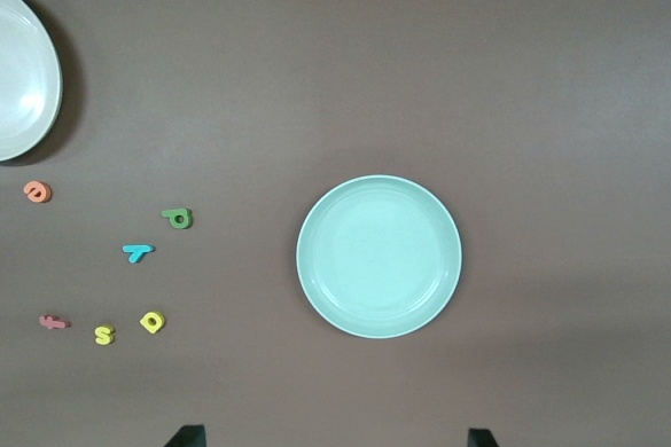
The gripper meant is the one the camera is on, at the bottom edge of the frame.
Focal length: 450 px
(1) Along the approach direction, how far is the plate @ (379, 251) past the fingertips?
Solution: approximately 39.6 centimetres
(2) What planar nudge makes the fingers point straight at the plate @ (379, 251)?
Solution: right 2.6 centimetres and up 4.6 centimetres
